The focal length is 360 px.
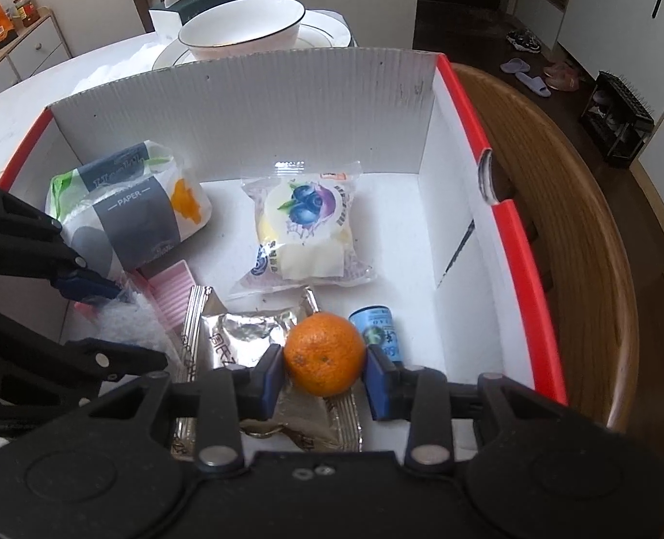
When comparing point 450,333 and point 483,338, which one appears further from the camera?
point 450,333

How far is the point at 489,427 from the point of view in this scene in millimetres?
72

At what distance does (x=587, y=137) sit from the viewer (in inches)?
56.23

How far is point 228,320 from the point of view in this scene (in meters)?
0.18

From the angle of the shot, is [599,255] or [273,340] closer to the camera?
[273,340]

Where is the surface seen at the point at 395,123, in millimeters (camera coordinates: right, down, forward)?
(44, -99, 229)

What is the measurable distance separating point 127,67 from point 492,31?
252.1 cm

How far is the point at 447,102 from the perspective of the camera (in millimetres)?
177

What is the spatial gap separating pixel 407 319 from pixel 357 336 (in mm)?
86

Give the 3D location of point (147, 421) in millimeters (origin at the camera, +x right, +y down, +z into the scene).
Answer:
(-38, 32, 63)

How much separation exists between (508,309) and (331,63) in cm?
16.8

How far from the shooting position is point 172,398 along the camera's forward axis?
0.08 m

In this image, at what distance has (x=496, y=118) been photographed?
315mm

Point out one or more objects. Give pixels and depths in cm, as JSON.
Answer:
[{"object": "bowl", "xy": [242, 27], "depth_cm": 28.9}, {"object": "foil snack packs", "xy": [247, 333], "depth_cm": 16.8}]

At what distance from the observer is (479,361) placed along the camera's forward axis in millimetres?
149

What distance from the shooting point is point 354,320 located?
0.20 metres

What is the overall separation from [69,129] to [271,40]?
0.572ft

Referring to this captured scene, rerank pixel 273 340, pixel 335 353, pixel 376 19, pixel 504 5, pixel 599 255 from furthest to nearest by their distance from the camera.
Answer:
pixel 504 5
pixel 376 19
pixel 599 255
pixel 273 340
pixel 335 353
